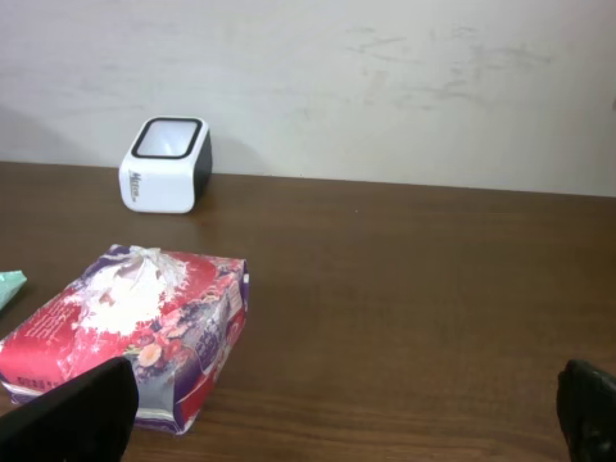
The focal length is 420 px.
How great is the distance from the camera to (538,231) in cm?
49.2

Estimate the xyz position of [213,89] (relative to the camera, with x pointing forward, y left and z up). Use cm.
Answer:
(58.7, 12.9, 19.6)

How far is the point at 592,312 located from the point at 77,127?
2.318 feet

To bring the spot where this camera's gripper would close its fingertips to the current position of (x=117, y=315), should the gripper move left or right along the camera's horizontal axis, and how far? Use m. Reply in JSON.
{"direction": "left", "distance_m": 0.128}

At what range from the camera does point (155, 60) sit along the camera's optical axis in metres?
0.58

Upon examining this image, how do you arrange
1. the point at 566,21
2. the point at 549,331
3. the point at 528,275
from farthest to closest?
the point at 566,21, the point at 528,275, the point at 549,331

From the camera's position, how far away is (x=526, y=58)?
503mm

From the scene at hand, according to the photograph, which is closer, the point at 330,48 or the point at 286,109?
the point at 330,48

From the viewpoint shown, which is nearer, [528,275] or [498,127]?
[528,275]

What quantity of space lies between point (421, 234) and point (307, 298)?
0.585ft

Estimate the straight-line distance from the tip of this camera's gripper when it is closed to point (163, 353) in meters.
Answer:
0.19

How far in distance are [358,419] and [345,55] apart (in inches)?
17.37

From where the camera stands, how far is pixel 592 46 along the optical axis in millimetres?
484

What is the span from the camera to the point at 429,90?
543mm

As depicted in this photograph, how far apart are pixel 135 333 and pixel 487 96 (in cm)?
49.9

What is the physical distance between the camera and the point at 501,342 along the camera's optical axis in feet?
1.10

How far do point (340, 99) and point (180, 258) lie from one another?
13.36 inches

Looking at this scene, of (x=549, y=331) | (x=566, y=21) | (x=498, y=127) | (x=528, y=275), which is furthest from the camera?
(x=498, y=127)

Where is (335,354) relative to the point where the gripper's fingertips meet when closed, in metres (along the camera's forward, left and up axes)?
(0.231, -0.015, -0.063)

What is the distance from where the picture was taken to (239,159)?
0.64 metres

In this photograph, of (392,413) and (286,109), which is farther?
(286,109)

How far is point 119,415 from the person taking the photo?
9.2 cm

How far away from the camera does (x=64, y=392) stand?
79 mm

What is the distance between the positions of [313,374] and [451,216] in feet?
1.01

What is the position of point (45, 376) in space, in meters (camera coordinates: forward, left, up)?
(0.258, 0.155, -0.086)

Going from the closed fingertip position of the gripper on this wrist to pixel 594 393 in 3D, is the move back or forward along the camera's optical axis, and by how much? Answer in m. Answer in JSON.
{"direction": "back", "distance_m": 0.018}

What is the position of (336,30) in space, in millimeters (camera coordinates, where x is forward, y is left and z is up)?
(525, -37, 255)
